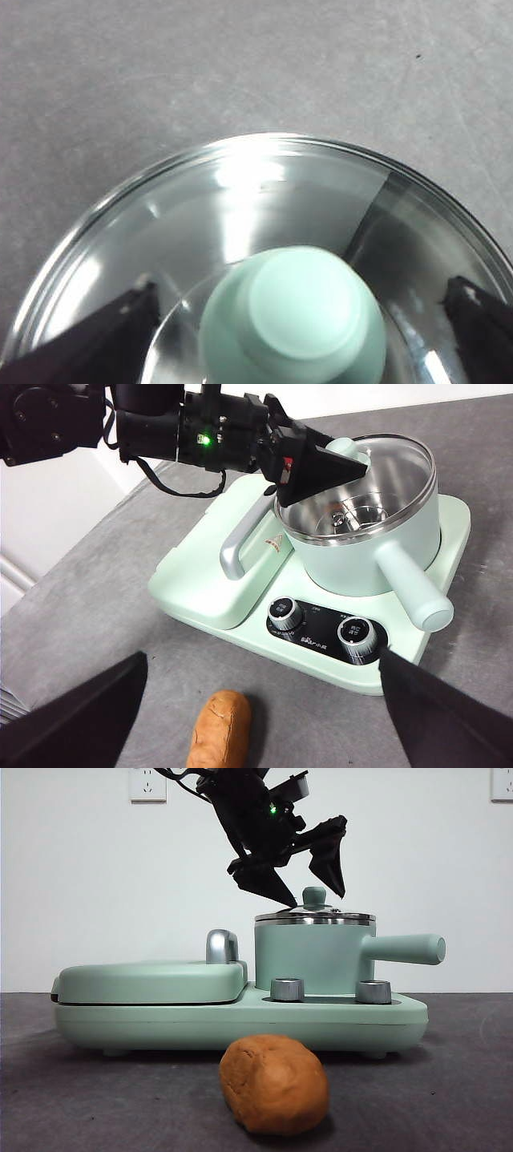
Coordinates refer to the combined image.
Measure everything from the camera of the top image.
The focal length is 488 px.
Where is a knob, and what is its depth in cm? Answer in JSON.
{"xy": [293, 333], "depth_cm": 10.8}
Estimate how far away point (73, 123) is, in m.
0.356
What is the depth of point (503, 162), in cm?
37.4
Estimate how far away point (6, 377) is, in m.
0.080
